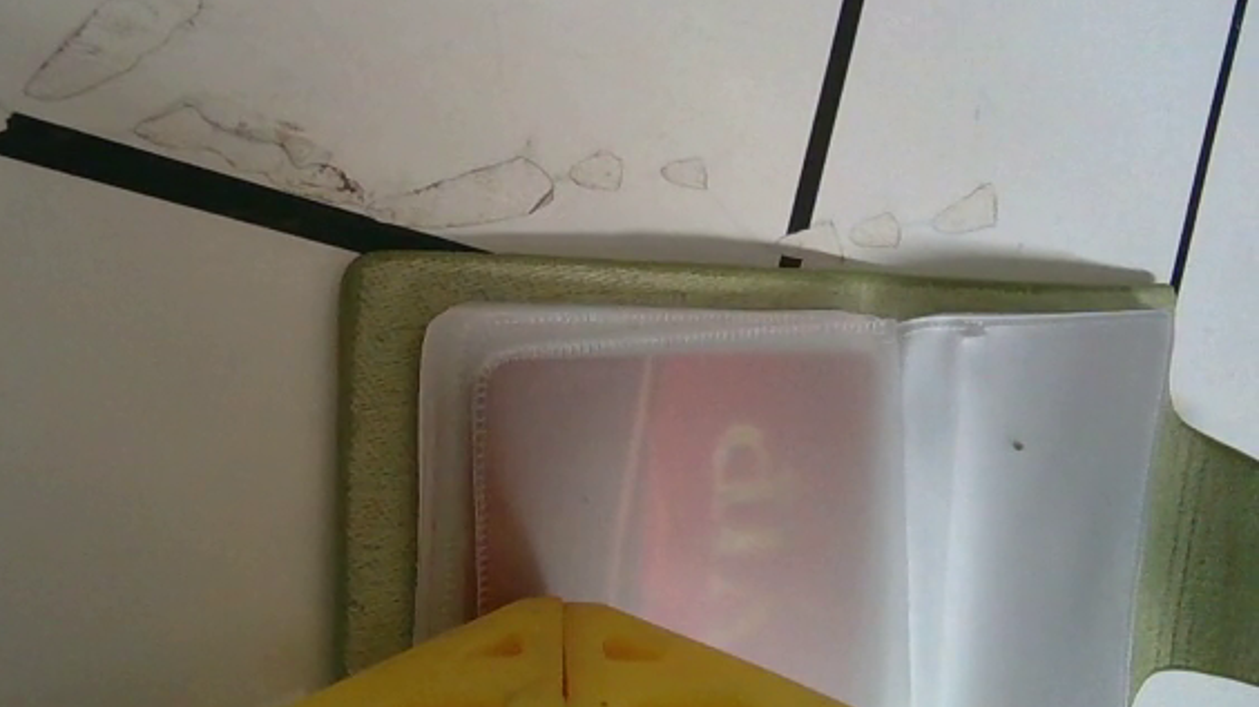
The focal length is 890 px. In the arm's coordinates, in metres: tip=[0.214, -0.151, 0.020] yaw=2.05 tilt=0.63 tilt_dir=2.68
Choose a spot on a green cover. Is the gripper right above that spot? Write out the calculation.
Green cover: pixel (1202, 549)
Spot straight below the gripper: (500, 606)
Offset right in the picture ≈ 0.161 m
Offset up in the picture ≈ -0.020 m (measured in the arm's xy plane; from this camera angle, the point appears above the landing spot)
Picture right, in the arm's axes = (cos(yaw), sin(yaw)) = (cos(2.05), sin(2.05)) = (-0.461, 0.887)
Picture up, in the arm's axes = (-sin(yaw), cos(yaw)) = (-0.887, -0.461)
Move = offset right × picture right + offset up × picture up = 0.161 × (-0.461, 0.887) + (-0.020) × (-0.887, -0.461) = (-0.056, 0.152) m
New position = tip + move = (0.214, -0.151) + (-0.056, 0.152) = (0.158, 0.001) m
Length of the move = √((-0.056)² + 0.152²) = 0.162 m
Lined up (within 0.02 m)? 0.162 ≥ 0.02, so no
